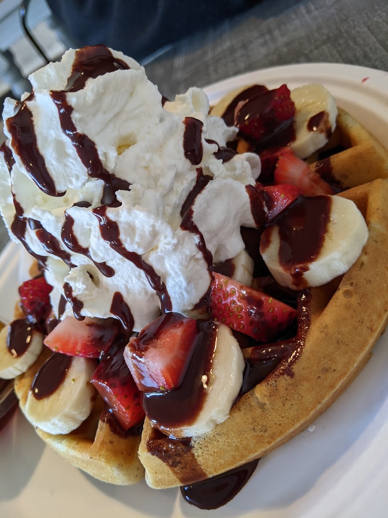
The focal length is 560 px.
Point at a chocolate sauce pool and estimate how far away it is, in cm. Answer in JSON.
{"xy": [219, 487], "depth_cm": 17.3}
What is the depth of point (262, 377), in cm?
16.2
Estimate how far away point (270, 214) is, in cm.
18.1
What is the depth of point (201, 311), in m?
0.180
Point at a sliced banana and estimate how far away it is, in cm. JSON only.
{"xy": [218, 386], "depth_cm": 15.7}
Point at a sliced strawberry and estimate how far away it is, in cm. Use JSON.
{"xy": [118, 388], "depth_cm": 17.9}
